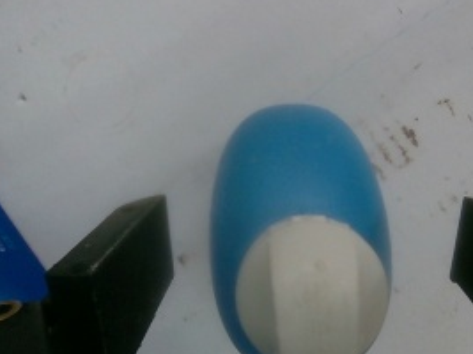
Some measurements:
Query: How wide should I open the fingers to get around the white cap? Give it in m.
Result: My estimate is 0.031 metres.
Query: What's the 3D distance the bottle seen at 302,253 to the white cap seen at 312,291? Give it in m.
Result: It's about 0.008 metres.
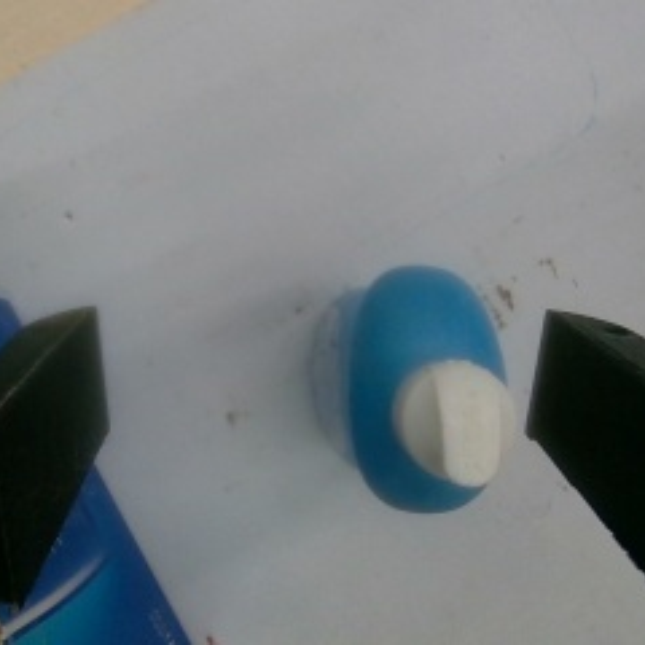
Query: What's the 3D distance the white cap seen at 452,399 to the bottle seen at 409,369? Give it in m.
Result: It's about 0.020 metres.
